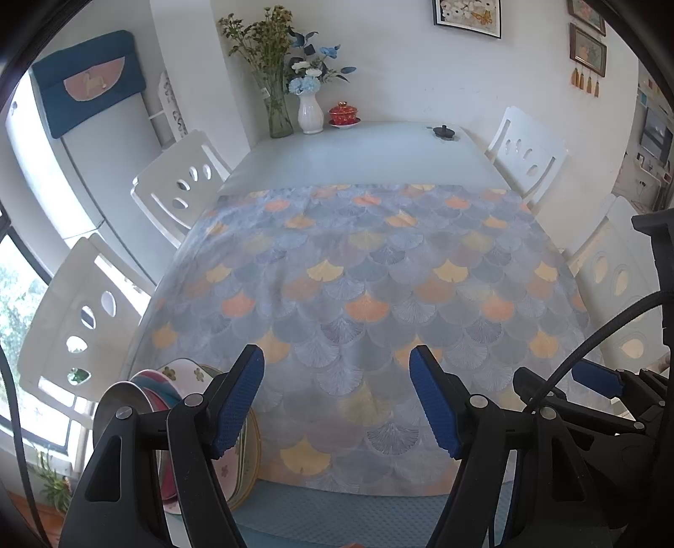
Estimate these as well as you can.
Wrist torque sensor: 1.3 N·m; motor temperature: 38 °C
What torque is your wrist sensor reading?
My wrist torque sensor reads 1.3 N·m.
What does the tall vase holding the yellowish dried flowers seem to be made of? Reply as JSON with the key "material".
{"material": "glass"}
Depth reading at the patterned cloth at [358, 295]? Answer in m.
0.361
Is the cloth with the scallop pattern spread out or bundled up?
Spread out flat
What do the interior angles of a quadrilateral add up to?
They add up to 360 degrees.
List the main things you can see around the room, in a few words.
Table, chairs, cloth, vases, flowers, bowls, framed pictures
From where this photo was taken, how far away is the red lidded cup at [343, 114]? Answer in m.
0.772
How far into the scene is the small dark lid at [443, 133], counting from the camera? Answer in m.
0.720
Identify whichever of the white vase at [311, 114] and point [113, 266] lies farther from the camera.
white vase at [311, 114]
